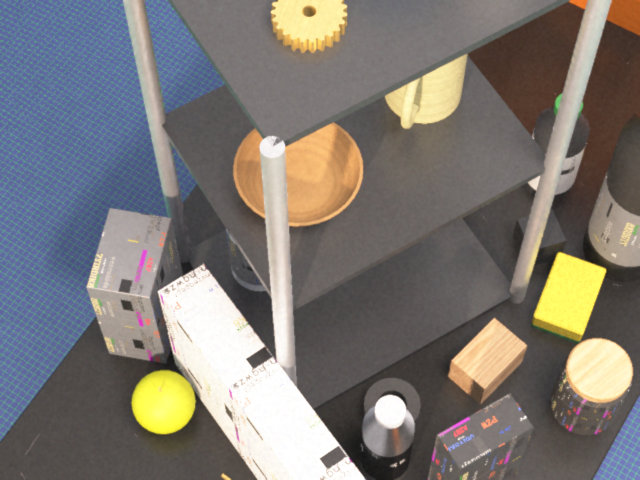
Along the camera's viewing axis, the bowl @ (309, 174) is 1.35 m out.
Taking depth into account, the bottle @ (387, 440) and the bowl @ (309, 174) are 0.28 m apart.
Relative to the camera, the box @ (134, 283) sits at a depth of 1.43 m.
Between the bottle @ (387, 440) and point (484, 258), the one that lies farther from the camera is point (484, 258).
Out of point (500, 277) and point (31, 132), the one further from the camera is point (31, 132).
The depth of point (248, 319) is 1.60 m.
